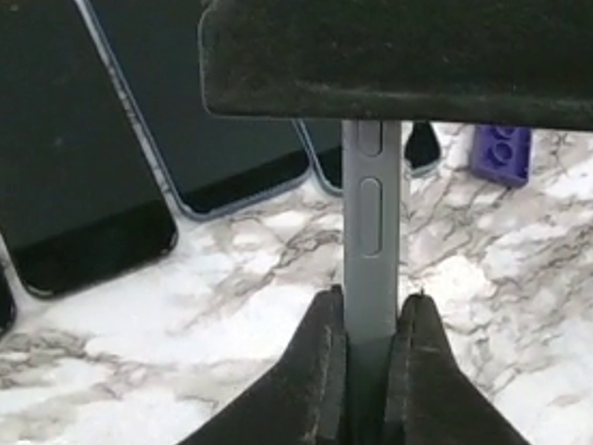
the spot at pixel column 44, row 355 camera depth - 38.0 centimeters
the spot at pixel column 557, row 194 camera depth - 46.8 centimeters
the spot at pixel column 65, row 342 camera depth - 38.3 centimeters
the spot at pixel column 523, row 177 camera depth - 45.5 centimeters
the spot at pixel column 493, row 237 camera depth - 44.9 centimeters
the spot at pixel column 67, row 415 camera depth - 37.3 centimeters
